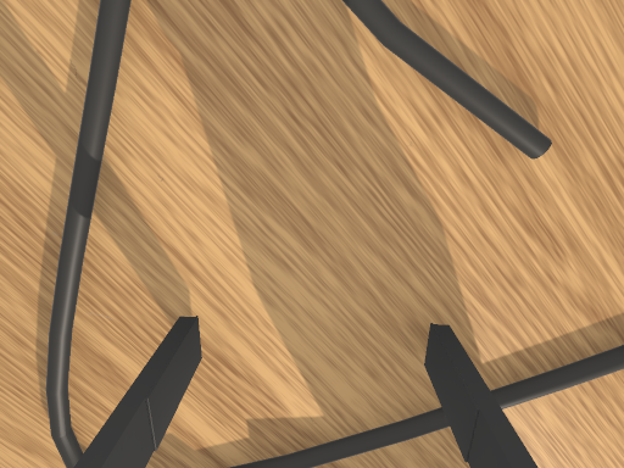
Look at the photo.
Estimate how far the surface at (53,145) lies from the surface at (11,14) in the physical scene.
A) 50 millimeters B) 32 millimeters
B
how far away is the surface at (612,73) from the camera in this shot
A) 167 millimeters B) 85 millimeters
B
Is the camera more than 200 millimeters away from the surface at (282,182)?
A) No B) Yes
A
Along the viewing direction, how far away is the surface at (53,145)?
A) 150 millimeters B) 95 millimeters C) 239 millimeters
B
how far apart the surface at (282,182) and the surface at (162,28)
A) 15 millimeters B) 47 millimeters C) 26 millimeters D) 8 millimeters
B
Tell me how far into the scene the surface at (162,28) sits, measured from the camera.
A) 85 millimeters B) 39 millimeters
A
